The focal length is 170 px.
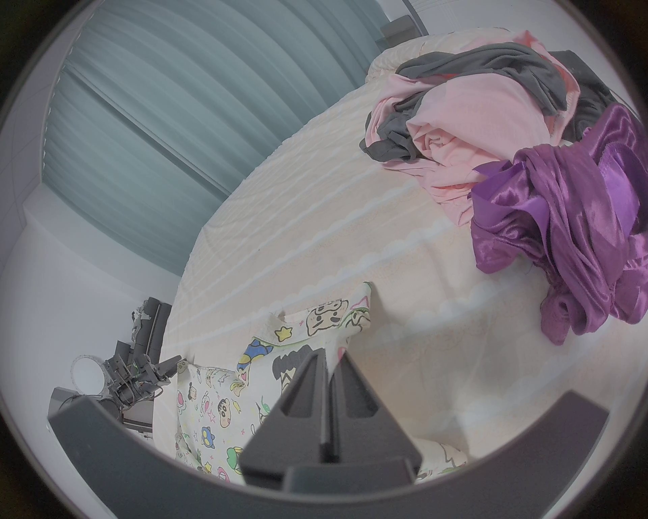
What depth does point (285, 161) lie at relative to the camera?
1.934ft

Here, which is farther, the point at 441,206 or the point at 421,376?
the point at 441,206

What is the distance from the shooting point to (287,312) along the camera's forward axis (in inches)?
8.61

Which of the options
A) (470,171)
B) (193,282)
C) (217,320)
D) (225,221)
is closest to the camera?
(470,171)

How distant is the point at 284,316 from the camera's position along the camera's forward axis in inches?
8.53

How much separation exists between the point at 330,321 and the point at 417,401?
3.95 inches

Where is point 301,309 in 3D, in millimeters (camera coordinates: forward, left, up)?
(206, 26, -60)

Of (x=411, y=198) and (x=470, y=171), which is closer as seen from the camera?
(x=470, y=171)

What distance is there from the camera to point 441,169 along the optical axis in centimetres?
14.3

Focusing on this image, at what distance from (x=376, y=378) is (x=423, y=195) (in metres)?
0.19

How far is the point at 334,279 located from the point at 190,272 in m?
0.90

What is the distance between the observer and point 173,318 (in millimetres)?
648

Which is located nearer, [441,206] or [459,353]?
[459,353]

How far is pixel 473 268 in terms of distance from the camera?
0.12 m

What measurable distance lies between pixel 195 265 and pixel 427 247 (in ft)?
3.05

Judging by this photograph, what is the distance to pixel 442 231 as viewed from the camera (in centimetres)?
14.7

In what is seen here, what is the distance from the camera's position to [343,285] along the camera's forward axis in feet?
0.61

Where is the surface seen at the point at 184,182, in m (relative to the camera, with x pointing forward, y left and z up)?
(1.114, 1.131, 0.628)

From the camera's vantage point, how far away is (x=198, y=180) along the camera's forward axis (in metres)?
1.14

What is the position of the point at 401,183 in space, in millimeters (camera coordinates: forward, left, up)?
(204, -102, 98)

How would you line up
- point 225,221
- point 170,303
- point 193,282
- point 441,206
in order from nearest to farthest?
1. point 441,206
2. point 193,282
3. point 225,221
4. point 170,303

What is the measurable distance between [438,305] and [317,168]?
0.37 m

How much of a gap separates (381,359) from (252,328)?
0.651 feet
